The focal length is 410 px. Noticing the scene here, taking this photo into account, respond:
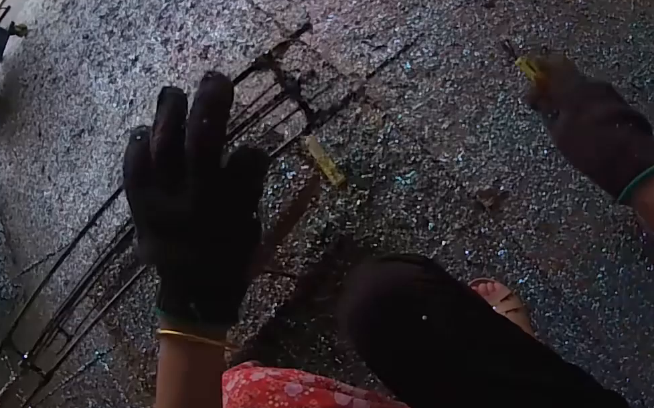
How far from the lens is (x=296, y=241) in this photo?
875mm

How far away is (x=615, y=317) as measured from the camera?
617 millimetres

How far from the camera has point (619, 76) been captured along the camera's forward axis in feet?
2.373

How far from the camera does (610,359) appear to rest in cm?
59.9

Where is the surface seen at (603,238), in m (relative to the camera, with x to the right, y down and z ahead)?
(0.528, 0.046, 0.662)

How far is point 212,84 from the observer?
253 millimetres

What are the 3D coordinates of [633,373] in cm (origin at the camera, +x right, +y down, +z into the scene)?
(58.8, 30.2, 57.5)

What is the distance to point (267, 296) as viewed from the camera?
85.2 centimetres

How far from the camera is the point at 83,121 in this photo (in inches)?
51.42

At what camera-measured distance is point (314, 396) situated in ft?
1.375

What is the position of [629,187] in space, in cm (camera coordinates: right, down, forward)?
(21.4, -2.2, 23.8)

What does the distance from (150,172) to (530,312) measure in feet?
2.251

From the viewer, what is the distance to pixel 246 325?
2.858 feet
